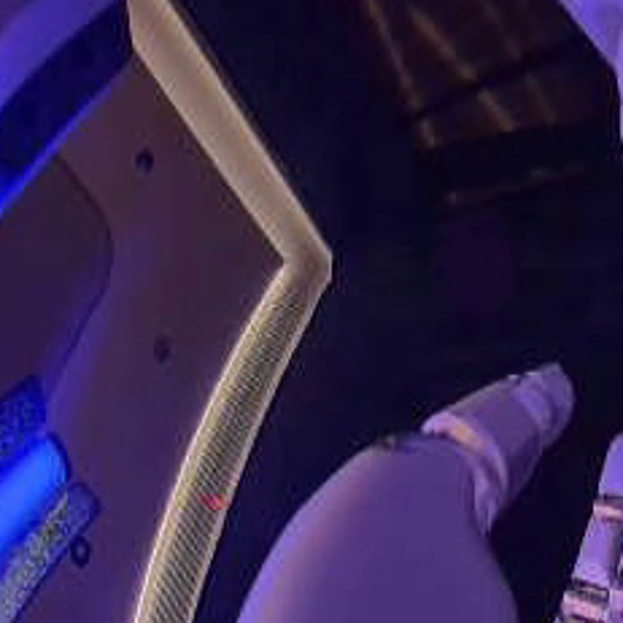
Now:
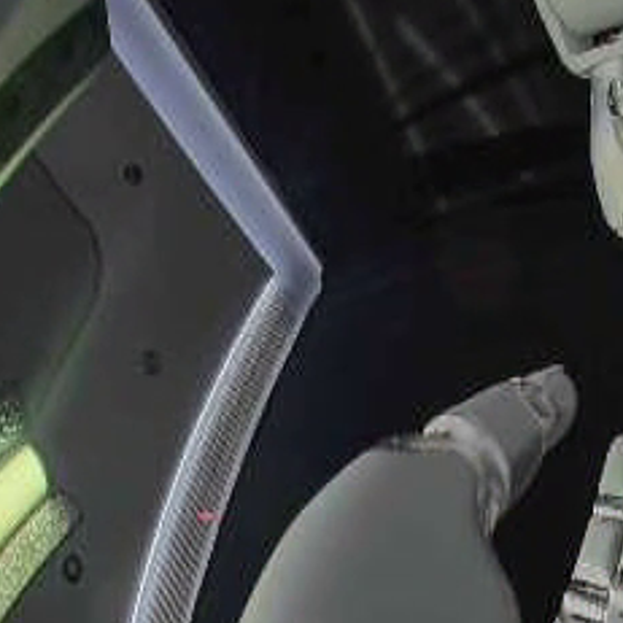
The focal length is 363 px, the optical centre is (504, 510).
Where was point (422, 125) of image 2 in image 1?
[435, 119]
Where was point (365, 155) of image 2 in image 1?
[377, 147]
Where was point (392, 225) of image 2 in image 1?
[403, 217]
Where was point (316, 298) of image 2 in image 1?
[327, 287]
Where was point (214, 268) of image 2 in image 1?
[224, 256]
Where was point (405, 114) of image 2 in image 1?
[419, 108]
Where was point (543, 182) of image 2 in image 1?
[555, 180]
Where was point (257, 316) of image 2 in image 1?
[267, 304]
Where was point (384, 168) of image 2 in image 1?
[396, 161]
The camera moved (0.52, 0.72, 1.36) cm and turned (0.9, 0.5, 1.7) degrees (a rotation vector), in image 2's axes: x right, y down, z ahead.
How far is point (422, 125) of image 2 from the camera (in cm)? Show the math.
Same point in image 1: (435, 119)
Lens distortion: too large to triangulate
Depth ≈ 111.8 cm
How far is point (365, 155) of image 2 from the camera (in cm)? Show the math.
Same point in image 1: (377, 147)
Lens distortion: too large to triangulate
Depth ≈ 119.3 cm
